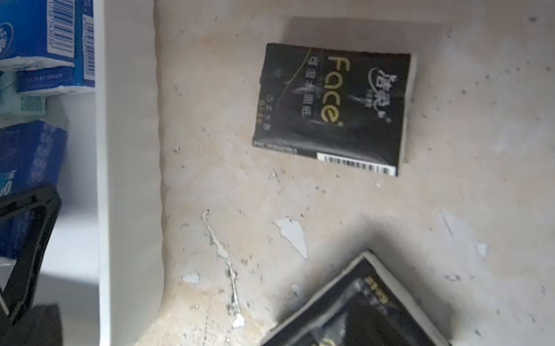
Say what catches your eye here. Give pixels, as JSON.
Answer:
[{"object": "storage box", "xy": [128, 86]}]

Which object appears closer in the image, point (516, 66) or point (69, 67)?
point (516, 66)

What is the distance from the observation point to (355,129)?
0.592 ft

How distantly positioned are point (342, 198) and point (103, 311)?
4.54 inches

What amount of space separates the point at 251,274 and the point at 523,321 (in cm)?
10.9

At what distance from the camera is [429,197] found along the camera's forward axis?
0.661 feet

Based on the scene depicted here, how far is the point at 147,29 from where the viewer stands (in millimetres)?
211

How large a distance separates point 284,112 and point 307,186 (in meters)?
0.042

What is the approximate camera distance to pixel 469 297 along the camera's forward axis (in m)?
0.203

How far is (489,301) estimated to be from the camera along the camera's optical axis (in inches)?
7.90

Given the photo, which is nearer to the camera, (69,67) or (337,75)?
(337,75)

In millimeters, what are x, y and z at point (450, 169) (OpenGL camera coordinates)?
(69, 3, -198)

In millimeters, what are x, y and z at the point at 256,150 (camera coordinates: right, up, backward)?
(-12, 11, -219)

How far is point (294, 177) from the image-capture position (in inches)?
8.50

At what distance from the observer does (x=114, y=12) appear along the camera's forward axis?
175 mm

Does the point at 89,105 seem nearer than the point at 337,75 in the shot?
No

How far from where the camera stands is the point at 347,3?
0.200 meters

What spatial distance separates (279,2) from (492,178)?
0.115 m
